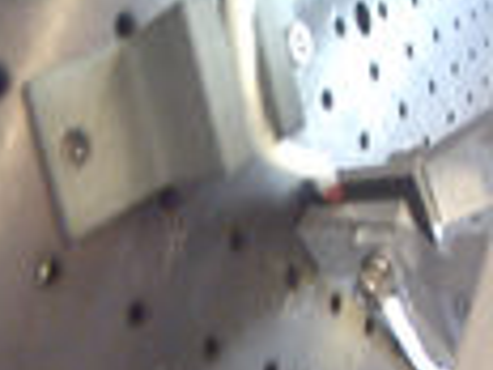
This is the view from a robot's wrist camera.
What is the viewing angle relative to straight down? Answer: 41°.
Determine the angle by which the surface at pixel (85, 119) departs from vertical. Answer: 89°.
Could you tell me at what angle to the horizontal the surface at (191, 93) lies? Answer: 89°.
